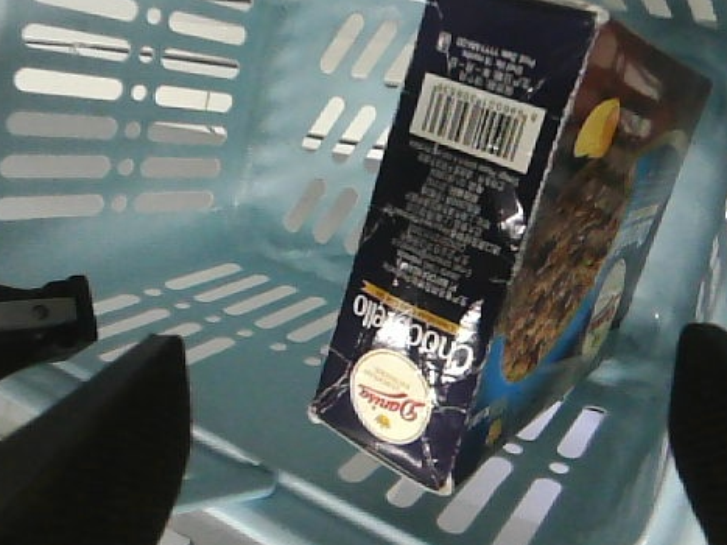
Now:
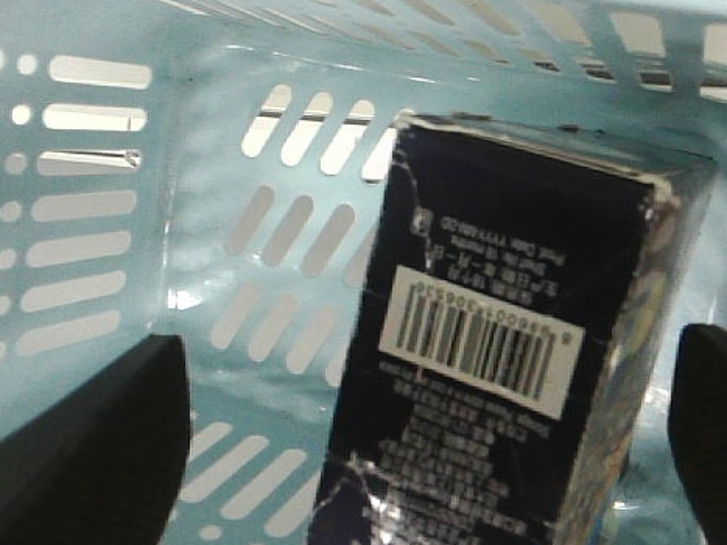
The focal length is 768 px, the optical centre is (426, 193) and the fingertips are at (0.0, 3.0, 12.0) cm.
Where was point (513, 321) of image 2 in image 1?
[500, 107]
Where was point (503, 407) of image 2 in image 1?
[490, 167]
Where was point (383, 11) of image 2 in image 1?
out of view
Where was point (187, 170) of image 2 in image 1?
[275, 83]
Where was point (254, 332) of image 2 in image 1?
[320, 218]
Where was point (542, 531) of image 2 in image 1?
[511, 252]
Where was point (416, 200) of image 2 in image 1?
[441, 27]
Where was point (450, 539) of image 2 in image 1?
[449, 256]
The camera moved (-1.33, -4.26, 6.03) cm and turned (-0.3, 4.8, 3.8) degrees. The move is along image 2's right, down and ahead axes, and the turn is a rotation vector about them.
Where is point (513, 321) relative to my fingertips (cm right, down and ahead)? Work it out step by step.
In image 1: (500, 107)
Lens distortion: small
Corrected for the turn = (500, 107) rotated by (0.3, -4.8, -3.8) degrees = (430, 101)
Shift in y = 101 − 321 = -220 px
Pixels from centre = 101 − 193 = -92 px
Depth = (focal length × move down − pixels from centre × move ahead) ÷ shift = (768 × (-4.26) − (-92) × 6.03) ÷ (-220) = (-3271.68 − (-554.76)) ÷ (-220) = -2716.92 ÷ (-220) = 12.3 cm
Right of the camera = (x − centre x) × depth ÷ focal length = (513 − 426) × 12.3 ÷ 768 = 1.4 cm
Down from the camera = (y − centre y) × depth ÷ focal length = (321 − 193) × 12.3 ÷ 768 = 2.1 cm
From the fingertips = (right, down, depth) − fingertips = (1.4, 2.1, 12.3) − (0.0, 3.0, 12.0) = (1.4, -0.9, 0.3) cm
If I closed now, would that point be between the fingertips? maybe
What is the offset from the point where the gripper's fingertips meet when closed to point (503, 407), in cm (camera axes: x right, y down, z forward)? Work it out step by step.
In image 1: (490, 167)
Lens distortion: small
Corrected for the turn = (490, 167) rotated by (0.3, -4.8, -3.8) degrees = (424, 161)
Shift in y = 161 − 407 = -246 px
Pixels from centre = 161 − 193 = -32 px
Depth = (focal length × move down − pixels from centre × move ahead) ÷ shift = (768 × (-4.26) − (-32) × 6.03) ÷ (-246) = (-3271.68 − (-192.96)) ÷ (-246) = -3078.72 ÷ (-246) = 12.5 cm
Right of the camera = (x − centre x) × depth ÷ focal length = (503 − 426) × 12.5 ÷ 768 = 1.3 cm
Down from the camera = (y − centre y) × depth ÷ focal length = (407 − 193) × 12.5 ÷ 768 = 3.5 cm
From the fingertips = (right, down, depth) − fingertips = (1.3, 3.5, 12.5) − (0.0, 3.0, 12.0) = (1.3, 0.5, 0.5) cm
If I closed now, would that point be between the fingertips? yes
